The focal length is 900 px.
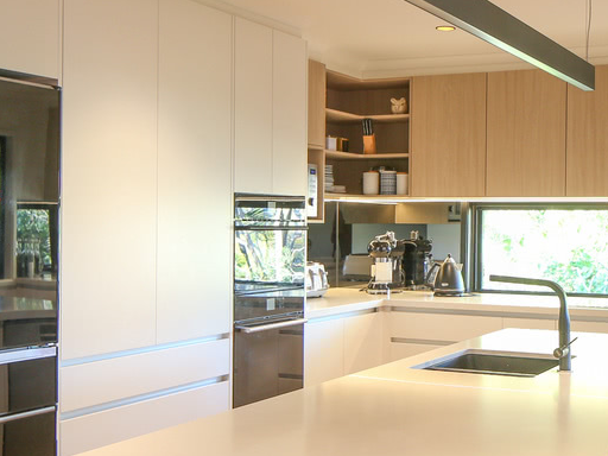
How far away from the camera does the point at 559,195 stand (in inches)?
206

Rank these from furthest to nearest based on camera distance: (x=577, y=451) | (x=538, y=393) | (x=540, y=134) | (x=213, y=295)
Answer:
(x=540, y=134), (x=213, y=295), (x=538, y=393), (x=577, y=451)

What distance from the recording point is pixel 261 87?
4.37 m

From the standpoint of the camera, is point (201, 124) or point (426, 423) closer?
point (426, 423)

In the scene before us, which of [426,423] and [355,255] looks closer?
[426,423]

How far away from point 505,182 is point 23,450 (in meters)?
3.29

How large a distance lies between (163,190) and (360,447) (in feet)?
6.85

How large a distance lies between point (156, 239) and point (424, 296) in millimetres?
2278

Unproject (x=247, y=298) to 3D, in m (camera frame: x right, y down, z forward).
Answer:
(-0.25, 0.33, 4.26)

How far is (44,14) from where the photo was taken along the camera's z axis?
3.28m

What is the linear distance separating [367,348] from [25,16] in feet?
9.35

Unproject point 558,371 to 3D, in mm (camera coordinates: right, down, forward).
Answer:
(807, 453, 2779)

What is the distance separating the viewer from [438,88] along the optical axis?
5.64 meters

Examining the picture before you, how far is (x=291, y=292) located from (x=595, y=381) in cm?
217

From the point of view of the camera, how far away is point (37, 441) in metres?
3.21

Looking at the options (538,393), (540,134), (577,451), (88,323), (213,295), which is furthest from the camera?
(540,134)

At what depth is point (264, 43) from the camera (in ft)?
14.4

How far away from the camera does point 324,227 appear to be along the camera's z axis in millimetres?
5956

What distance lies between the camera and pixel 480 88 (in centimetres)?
549

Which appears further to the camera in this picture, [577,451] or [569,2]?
[569,2]

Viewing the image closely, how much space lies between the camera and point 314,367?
4.78m

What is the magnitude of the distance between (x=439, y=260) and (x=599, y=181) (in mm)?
1286

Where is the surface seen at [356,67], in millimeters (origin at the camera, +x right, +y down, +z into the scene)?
(351, -1037, 5865)
